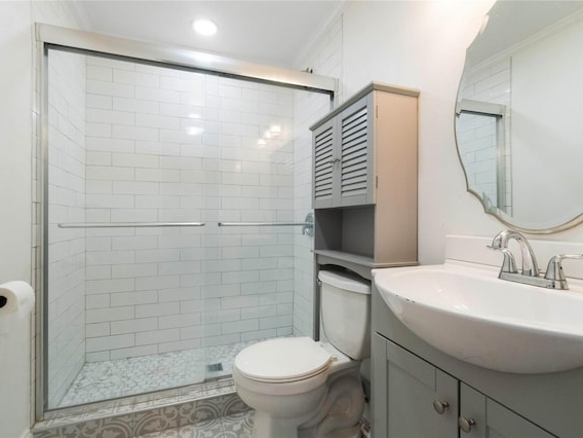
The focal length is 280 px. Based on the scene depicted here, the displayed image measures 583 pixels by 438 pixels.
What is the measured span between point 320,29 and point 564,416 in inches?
90.4

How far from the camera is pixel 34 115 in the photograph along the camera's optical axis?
1.40 meters

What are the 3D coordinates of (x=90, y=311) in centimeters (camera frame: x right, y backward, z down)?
(-147, -207, 67)

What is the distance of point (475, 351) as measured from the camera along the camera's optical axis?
1.81 feet

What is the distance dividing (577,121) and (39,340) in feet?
7.57

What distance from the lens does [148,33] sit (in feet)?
6.86

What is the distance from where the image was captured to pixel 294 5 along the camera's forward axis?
1.80 meters

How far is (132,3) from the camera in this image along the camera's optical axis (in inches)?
70.5

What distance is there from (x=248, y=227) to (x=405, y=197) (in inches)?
56.9

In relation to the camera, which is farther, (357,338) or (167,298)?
(167,298)

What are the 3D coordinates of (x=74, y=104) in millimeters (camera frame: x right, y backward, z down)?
(-1452, -1898, -765)

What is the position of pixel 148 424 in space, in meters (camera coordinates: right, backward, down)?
(-0.74, -1.46, 1.06)

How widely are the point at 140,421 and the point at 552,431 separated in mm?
1691

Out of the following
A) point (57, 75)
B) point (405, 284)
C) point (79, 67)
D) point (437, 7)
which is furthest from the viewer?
point (79, 67)

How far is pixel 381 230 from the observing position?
1171mm

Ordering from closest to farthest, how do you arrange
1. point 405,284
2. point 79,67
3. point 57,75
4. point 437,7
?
point 405,284 < point 437,7 < point 57,75 < point 79,67

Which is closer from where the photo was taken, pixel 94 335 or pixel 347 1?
pixel 347 1

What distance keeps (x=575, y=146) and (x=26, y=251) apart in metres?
2.10

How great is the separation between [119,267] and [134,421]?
1093mm

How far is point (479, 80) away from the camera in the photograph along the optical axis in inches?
38.7

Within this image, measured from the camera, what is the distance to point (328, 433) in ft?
4.34

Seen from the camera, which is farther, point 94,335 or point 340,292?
point 94,335

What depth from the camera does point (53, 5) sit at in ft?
5.17
